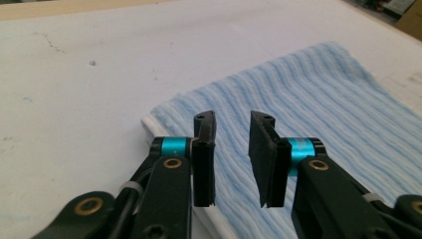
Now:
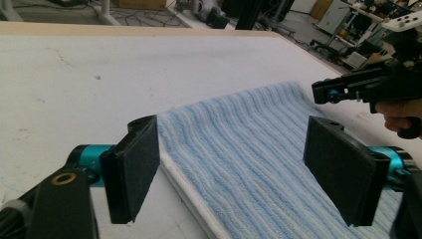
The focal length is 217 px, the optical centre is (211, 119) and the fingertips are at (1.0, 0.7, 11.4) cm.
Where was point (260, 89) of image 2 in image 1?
[286, 57]
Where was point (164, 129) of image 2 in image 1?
[169, 118]
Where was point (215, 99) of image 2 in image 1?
[231, 76]
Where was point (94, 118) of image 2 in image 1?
[89, 115]
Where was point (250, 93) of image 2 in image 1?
[274, 64]
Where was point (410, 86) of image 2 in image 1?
out of view
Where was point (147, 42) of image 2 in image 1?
[150, 11]
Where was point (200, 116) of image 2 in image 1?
[214, 98]
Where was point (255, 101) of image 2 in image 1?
[281, 74]
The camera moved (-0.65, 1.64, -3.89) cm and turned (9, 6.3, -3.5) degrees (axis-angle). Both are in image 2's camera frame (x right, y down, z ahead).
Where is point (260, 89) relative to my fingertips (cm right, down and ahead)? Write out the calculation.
In image 1: (286, 57)
Lens distortion: small
With the camera's turn undone = (286, 57) rotated by (-9, -6.3, 3.5) degrees = (261, 98)
Disparity in y = 98 − 89 = 9 px, too small to triangulate
Depth ≈ 28.6 cm
Right of the camera = (x − centre x) × depth / focal length = (260 − 211) × 28.6 / 217 = 6.5 cm
Down from the camera = (y − centre y) × depth / focal length = (89 − 119) × 28.6 / 217 = -4.0 cm
From the fingertips = (right, down, depth) − fingertips = (6.5, -4.0, 28.6) − (1.0, 0.7, 11.4) = (5.5, -4.7, 17.2) cm
If I closed now, would that point be between the fingertips? no
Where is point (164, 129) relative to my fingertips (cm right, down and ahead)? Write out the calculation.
In image 1: (169, 118)
Lens distortion: small
With the camera's turn undone = (169, 118) rotated by (-9, -6.3, 3.5) degrees = (142, 149)
Disparity in x = 142 − 164 = -22 px
Pixels from centre = 142 − 211 = -69 px
Depth = (focal length × move right − pixels from centre × move ahead) / disparity = (217 × (-0.65) − (-69) × (-3.89)) / (-22) = (-141.05 − 268.41) / (-22) = -409.46 / (-22) = 18.6 cm
Right of the camera = (x − centre x) × depth / focal length = (164 − 211) × 18.6 / 217 = -4.0 cm
Down from the camera = (y − centre y) × depth / focal length = (129 − 119) × 18.6 / 217 = 0.9 cm
From the fingertips = (right, down, depth) − fingertips = (-4.0, 0.9, 18.6) − (1.0, 0.7, 11.4) = (-5.0, 0.2, 7.2) cm
If I closed now, would that point be between the fingertips? no
